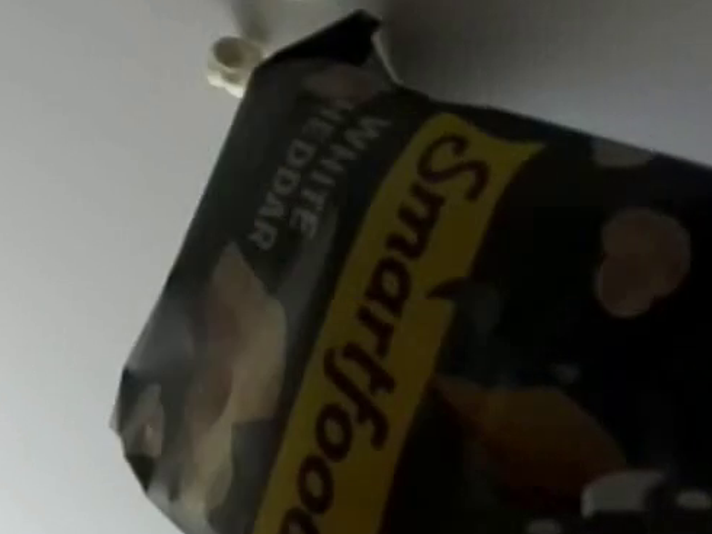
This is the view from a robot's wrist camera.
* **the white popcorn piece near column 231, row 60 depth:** 29.4 centimetres
